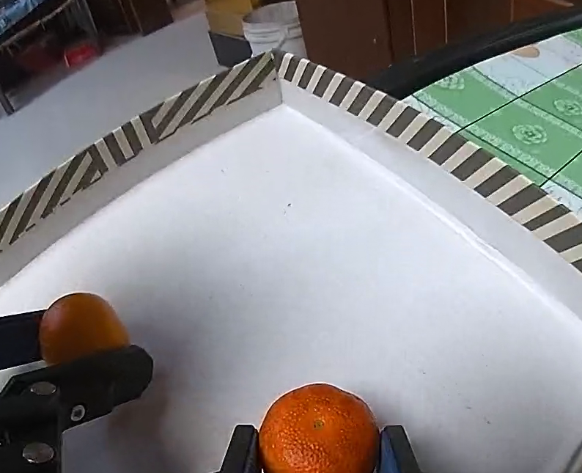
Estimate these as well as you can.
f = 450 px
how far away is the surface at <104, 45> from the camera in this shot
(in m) 3.36
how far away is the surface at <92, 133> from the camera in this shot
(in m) 2.15
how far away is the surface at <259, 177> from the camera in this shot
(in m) 0.22
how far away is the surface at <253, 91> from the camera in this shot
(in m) 0.24
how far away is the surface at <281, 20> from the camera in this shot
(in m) 1.68
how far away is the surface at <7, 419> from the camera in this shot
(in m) 0.08
